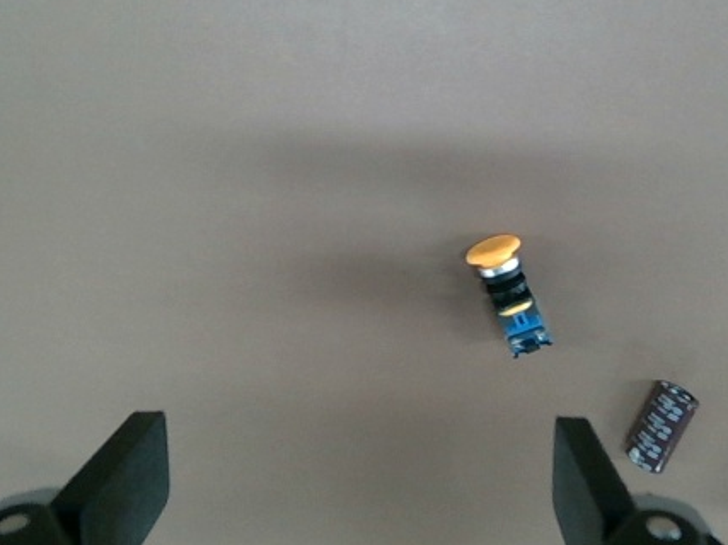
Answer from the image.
**How distant is the black cylinder from the gripper fingertips?
A: 185 mm
B: 265 mm
C: 129 mm
D: 379 mm**
D

